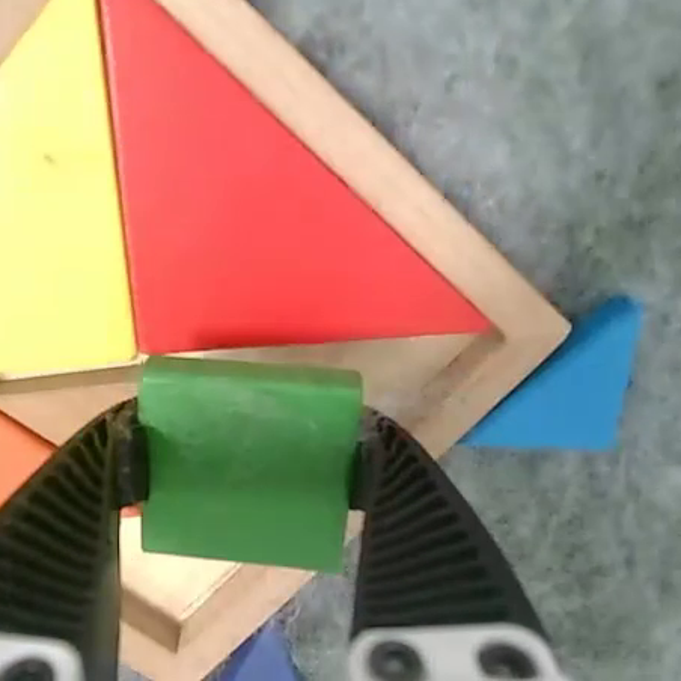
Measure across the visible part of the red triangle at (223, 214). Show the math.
True size ≈ 4.3 cm
Edge pixels: (134, 309), (296, 139)
Apparent size = √((296 − 134)² + (309 − 139)²) = 235 px
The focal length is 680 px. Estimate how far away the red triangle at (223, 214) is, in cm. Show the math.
Distance from the camera = focal length × true size ÷ apparent size = 680 × 4.3 ÷ 235 = 12.4 cm
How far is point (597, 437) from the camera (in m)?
0.14
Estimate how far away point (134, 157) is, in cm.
11.9
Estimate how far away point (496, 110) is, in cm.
13.1
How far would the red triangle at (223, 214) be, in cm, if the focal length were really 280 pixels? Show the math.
Distance from the camera = focal length × true size ÷ apparent size = 280 × 4.3 ÷ 235 = 5.1 cm
